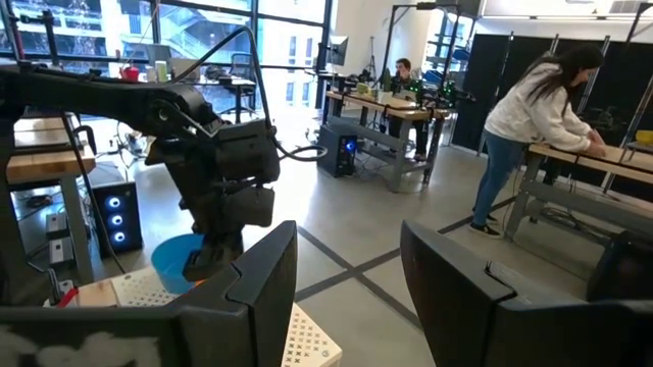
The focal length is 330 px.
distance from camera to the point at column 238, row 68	502.8cm
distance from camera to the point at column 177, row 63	414.3cm
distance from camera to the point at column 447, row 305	7.7cm
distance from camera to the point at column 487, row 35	466.5cm
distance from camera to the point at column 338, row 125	382.7cm
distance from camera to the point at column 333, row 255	235.6cm
